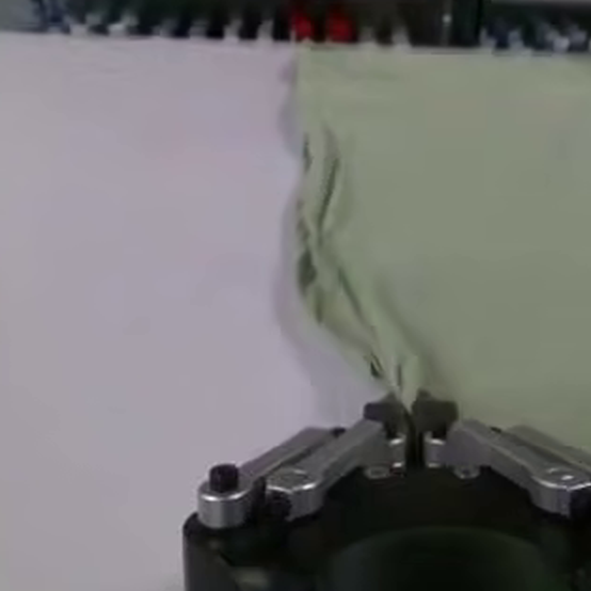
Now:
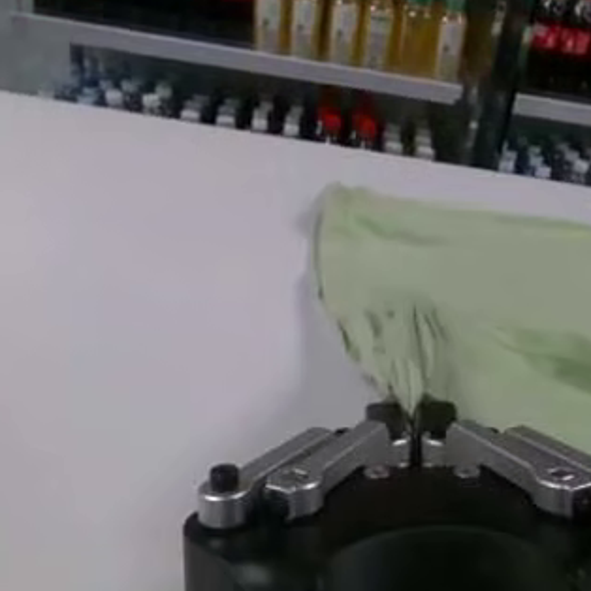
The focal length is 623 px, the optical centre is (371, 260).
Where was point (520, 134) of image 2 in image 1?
[497, 18]
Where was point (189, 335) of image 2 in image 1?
[183, 232]
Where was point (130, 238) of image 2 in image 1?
[116, 154]
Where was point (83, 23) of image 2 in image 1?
out of view
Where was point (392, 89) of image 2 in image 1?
out of view
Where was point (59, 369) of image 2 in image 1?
[69, 273]
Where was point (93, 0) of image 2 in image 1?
out of view
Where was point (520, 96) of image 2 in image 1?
out of view
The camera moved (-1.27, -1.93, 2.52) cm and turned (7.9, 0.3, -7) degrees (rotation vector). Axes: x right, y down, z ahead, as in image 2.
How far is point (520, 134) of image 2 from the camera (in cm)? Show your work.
Match in image 1: (497, 18)
Lens distortion: small
Corrected for the turn = (497, 18) rotated by (-7.9, -0.3, 7) degrees = (511, 128)
Parallax in x = 511 - 520 = -9 px, too small to triangulate
Estimated depth ~ 151.3 cm
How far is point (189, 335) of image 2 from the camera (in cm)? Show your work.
Match in image 1: (183, 232)
Lens distortion: small
Corrected for the turn = (183, 232) rotated by (-7.9, -0.3, 7) degrees = (179, 295)
Parallax in y = 295 - 335 = -40 px
Pixels from centre = 295 - 260 = 35 px
Depth = (focal length * move down - pixels from centre * move ahead) / parallax = (623 * (-1.93) - 35 * 2.52) / (-40) = (-1202.39 - 88.2) / (-40) = -1290.59 / (-40) = 32.3 cm
